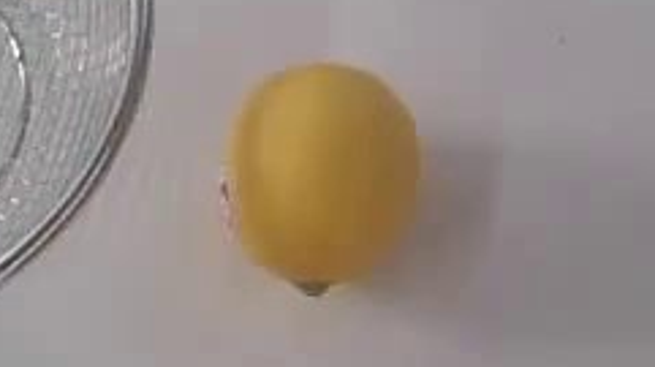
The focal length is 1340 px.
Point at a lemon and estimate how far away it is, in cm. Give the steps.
Location: (324, 169)
Edges: (323, 63), (323, 286)
Size in pixels = 286 - 63 = 223 px
Physical size ≈ 6.3 cm
Depth = focal length × physical size / size in pixels = 1340 × 6.3 / 223 = 37.9 cm
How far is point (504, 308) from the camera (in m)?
0.405
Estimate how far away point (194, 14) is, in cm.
44.1
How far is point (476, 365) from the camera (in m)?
0.400
